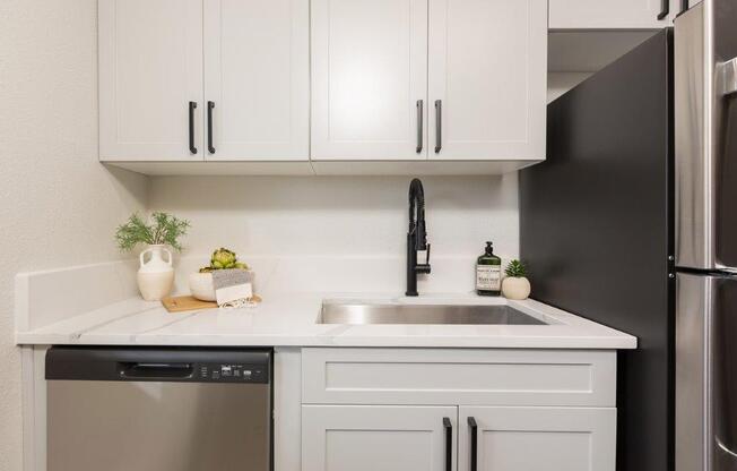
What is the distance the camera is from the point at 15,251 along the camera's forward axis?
100 centimetres

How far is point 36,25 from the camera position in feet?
3.49

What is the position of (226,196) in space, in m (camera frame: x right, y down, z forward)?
(-0.62, -0.17, 1.66)

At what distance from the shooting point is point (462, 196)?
1.68 metres

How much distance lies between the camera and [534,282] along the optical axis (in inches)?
61.2

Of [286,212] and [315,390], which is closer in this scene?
[315,390]

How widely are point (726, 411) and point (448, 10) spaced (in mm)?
1329

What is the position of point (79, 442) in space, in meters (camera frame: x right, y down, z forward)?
(-0.76, 0.54, 1.00)

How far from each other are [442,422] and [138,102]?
55.5 inches

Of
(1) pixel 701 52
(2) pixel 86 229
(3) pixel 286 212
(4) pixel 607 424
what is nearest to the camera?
(1) pixel 701 52

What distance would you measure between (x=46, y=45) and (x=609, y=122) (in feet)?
5.36

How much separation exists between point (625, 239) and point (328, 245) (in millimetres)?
1088

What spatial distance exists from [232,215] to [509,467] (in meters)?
1.37

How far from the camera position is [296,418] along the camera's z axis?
103 cm

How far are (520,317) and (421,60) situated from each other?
1.00 meters

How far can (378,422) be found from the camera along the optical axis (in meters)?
1.02

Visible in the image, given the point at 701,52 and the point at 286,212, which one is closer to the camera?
the point at 701,52

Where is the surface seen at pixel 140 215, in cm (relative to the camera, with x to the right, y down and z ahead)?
(-96, -8, 160)

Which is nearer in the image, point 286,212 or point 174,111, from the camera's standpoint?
point 174,111

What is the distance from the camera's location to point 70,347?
1018 mm

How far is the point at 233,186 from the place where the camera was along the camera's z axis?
1664mm

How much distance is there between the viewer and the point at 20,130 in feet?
3.32

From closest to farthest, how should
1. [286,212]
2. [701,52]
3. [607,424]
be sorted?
1. [701,52]
2. [607,424]
3. [286,212]
